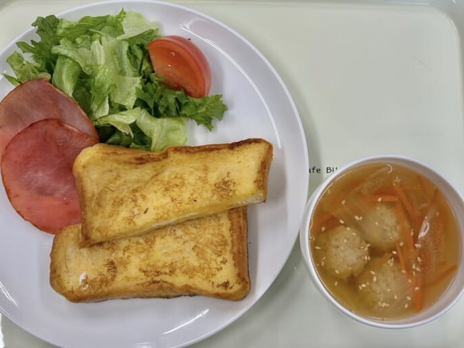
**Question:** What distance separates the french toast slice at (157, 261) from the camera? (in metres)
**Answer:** ~0.421m.

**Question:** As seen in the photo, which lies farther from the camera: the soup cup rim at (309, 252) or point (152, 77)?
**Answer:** Point (152, 77).

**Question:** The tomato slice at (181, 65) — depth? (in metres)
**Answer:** ~0.434m.

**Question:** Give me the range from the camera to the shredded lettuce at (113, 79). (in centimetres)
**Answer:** ~44.0cm.

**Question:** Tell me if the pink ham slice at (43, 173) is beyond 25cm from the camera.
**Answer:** Yes.

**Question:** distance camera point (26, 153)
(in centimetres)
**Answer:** ~43.2cm.

